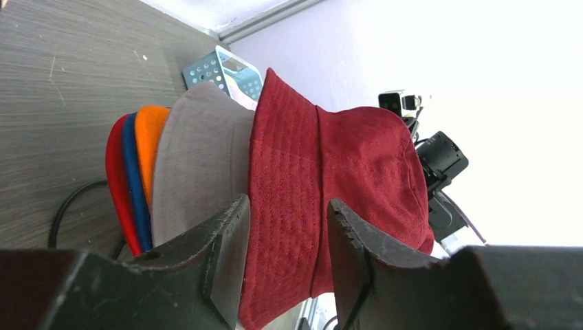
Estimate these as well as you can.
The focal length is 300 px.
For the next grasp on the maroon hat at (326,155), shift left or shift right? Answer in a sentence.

Measured against the claw, the maroon hat at (326,155) lies right.

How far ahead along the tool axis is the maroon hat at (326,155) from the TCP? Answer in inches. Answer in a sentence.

Looking down the gripper's axis, the fingertips are behind the maroon hat at (326,155) by 2.1 inches.

